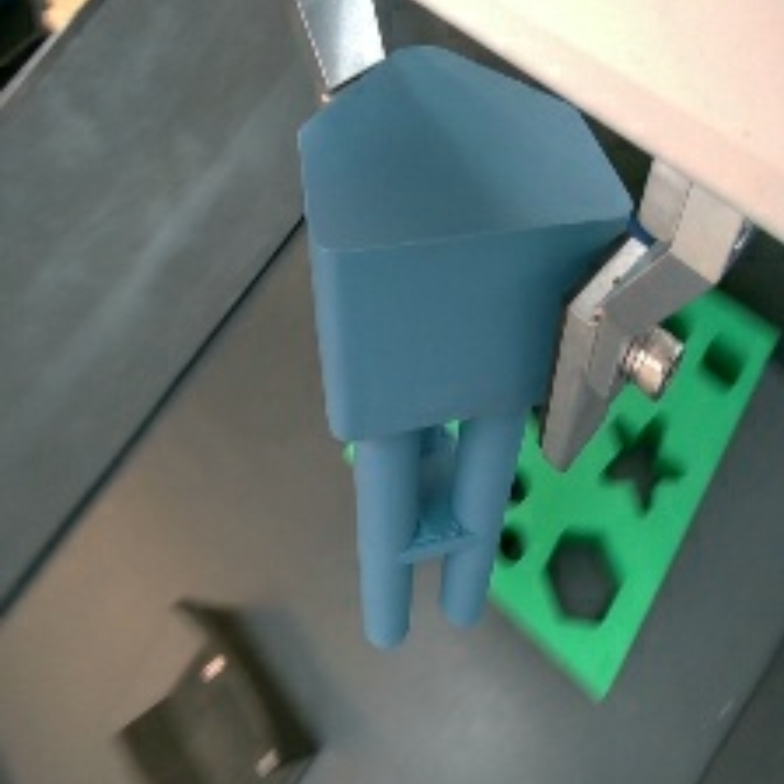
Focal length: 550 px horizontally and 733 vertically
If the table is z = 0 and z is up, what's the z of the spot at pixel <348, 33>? 34.1 centimetres
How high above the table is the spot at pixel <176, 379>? 0.0 centimetres
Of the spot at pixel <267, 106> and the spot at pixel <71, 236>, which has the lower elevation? the spot at pixel <267, 106>
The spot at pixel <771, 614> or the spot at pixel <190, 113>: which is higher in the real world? the spot at pixel <190, 113>
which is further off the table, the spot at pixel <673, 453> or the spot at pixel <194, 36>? the spot at pixel <194, 36>
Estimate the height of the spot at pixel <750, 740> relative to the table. 1.7 centimetres
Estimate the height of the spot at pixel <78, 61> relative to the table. 13.6 centimetres
